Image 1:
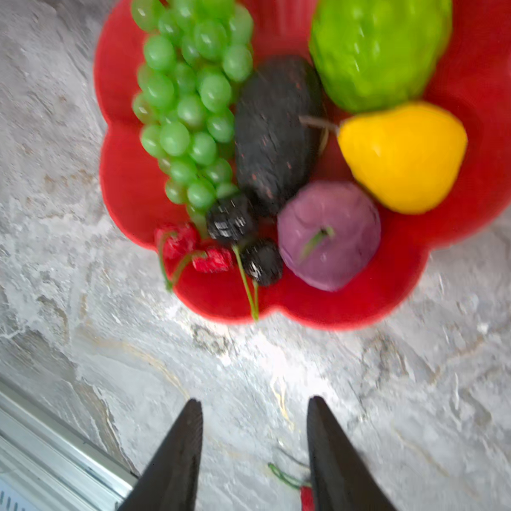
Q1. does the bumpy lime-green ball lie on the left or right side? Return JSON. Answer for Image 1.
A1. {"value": "right"}

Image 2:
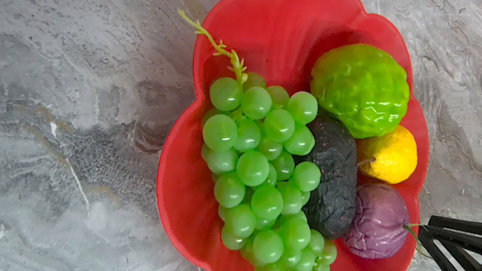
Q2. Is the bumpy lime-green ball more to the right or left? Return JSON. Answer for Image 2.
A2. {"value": "right"}

